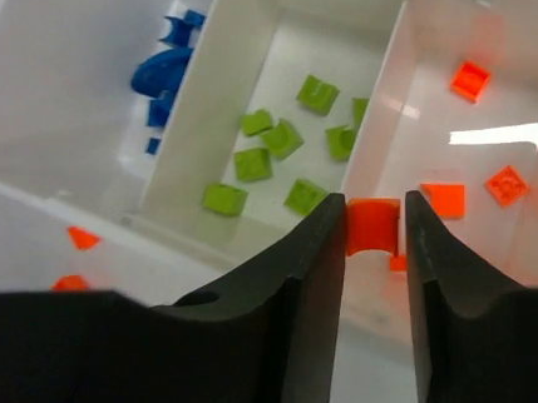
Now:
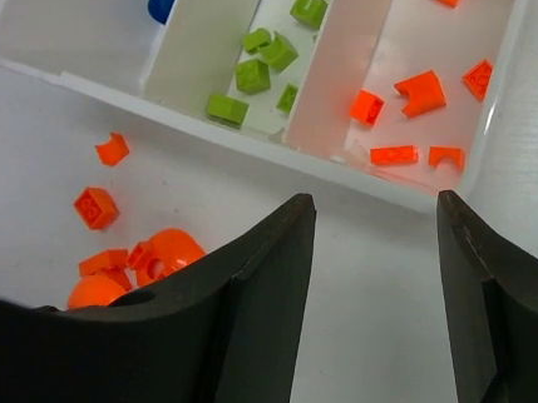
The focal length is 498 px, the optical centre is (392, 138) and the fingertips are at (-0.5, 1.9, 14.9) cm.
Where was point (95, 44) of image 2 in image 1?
[68, 126]
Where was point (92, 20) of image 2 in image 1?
[64, 101]
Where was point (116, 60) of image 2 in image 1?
[92, 140]
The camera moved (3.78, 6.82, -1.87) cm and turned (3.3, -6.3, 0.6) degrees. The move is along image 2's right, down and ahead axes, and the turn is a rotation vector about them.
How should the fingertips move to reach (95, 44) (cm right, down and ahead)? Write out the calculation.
In image 1: (68, 126)
Lens distortion: small
Without the rotation = (68, 126) rotated by (-3.3, 6.3, -0.6) degrees = (141, 157)
Disparity in y = 157 − 44 = 113 px
Pixels from centre = 157 − 138 = 19 px
Depth = (focal length × move down − pixels from centre × move ahead) / disparity = (498 × 6.82 − 19 × (-1.87)) / 113 = (3396.36 − (-35.53)) / 113 = 3431.89 / 113 = 30.4 cm
Right of the camera ≈ -18.4 cm
Down from the camera ≈ -5.9 cm
Offset = (right, down, depth) − fingertips = (-18.4, -5.9, 30.4) − (-0.5, 1.9, 14.9) = (-17.9, -7.8, 15.5) cm
Between the fingers? no
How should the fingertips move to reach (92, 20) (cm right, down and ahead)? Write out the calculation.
In image 1: (64, 101)
Lens distortion: small
Without the rotation = (64, 101) rotated by (-3.3, 6.3, -0.6) degrees = (138, 134)
Disparity in y = 134 − 20 = 114 px
Pixels from centre = 134 − 138 = -4 px
Depth = (focal length × move down − pixels from centre × move ahead) / disparity = (498 × 6.82 − (-4) × (-1.87)) / 114 = (3396.36 − 7.48) / 114 = 3388.88 / 114 = 29.7 cm
Right of the camera ≈ -18.2 cm
Down from the camera ≈ -7.2 cm
Offset = (right, down, depth) − fingertips = (-18.2, -7.2, 29.7) − (-0.5, 1.9, 14.9) = (-17.7, -9.1, 14.8) cm
Between the fingers? no
